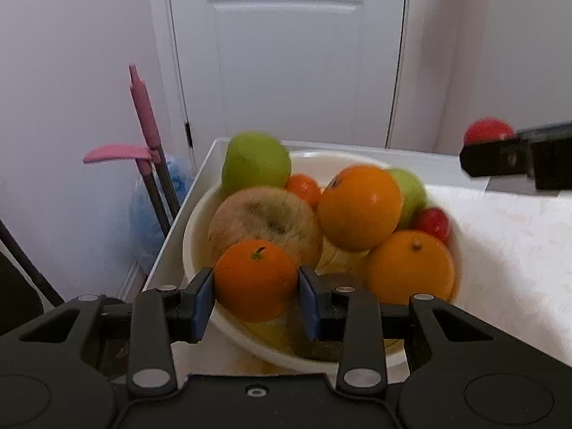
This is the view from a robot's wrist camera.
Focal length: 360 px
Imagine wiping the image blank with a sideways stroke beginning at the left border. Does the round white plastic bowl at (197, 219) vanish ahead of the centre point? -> Yes
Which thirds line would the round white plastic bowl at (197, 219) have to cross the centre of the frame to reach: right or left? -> Right
